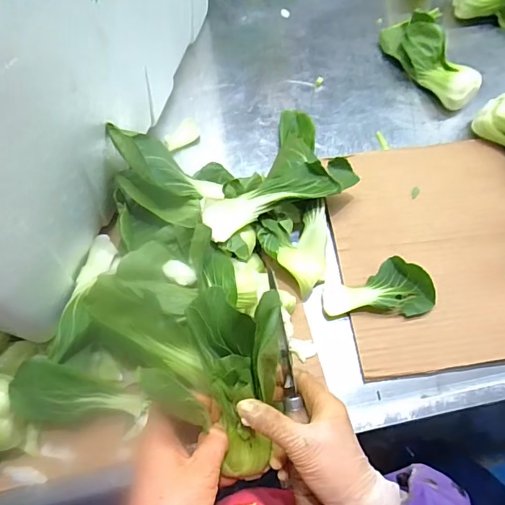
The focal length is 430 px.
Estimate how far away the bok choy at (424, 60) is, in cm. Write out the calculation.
Endpoints: (403, 20), (462, 108)
True size ≈ 14.1 cm
Size in the image = √((462 - 403)² + (108 - 20)²) = 106 px
Depth = focal length × true size / size in the image = 430 × 14.1 / 106 = 57.2 cm
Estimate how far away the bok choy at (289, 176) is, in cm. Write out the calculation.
Endpoints: (211, 236), (351, 165)
True size ≈ 18.5 cm
Size in the image = √((351 - 211)² + (236 - 165)²) = 157 px
Depth = focal length × true size / size in the image = 430 × 18.5 / 157 = 50.7 cm
